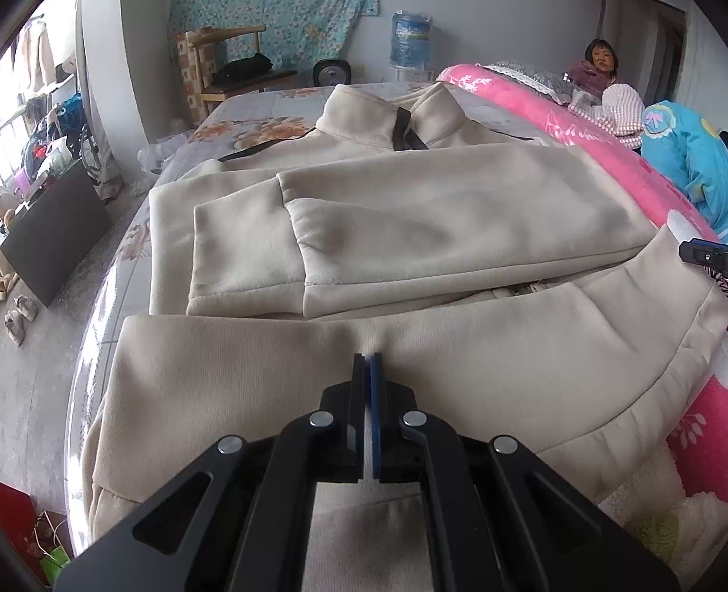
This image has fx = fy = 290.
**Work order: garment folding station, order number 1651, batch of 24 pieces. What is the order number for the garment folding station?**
The order number is 1651.

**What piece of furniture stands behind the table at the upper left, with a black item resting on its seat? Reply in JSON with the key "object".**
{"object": "wooden chair"}

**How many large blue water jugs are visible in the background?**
Just one.

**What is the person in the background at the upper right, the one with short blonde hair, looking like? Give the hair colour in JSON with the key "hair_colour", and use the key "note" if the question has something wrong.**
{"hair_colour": "black", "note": "The person's hair is dark, not blonde."}

**Determine whether pixel (175,84) or pixel (475,231) is closer to the camera.**
pixel (475,231)

**Say which is nearer to the lens: pixel (438,438) or the cream jacket located at (413,226).**
pixel (438,438)

